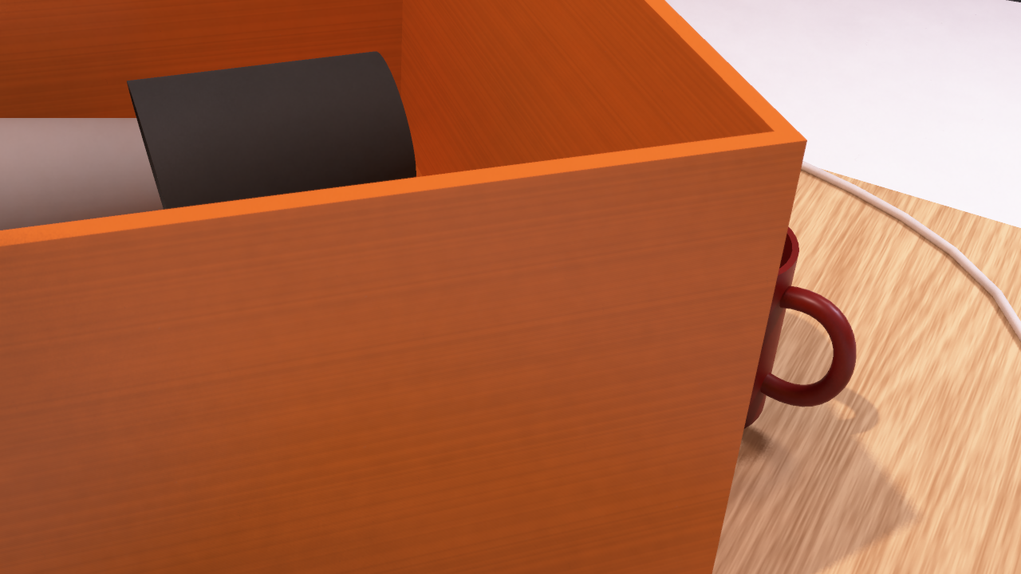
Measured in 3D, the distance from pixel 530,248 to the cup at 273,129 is 190mm.
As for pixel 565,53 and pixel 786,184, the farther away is pixel 565,53.
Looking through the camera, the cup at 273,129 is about 544mm away.
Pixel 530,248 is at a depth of 390mm.
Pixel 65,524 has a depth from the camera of 390mm.
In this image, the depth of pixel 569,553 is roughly 475mm.
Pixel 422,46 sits 747mm from the camera.
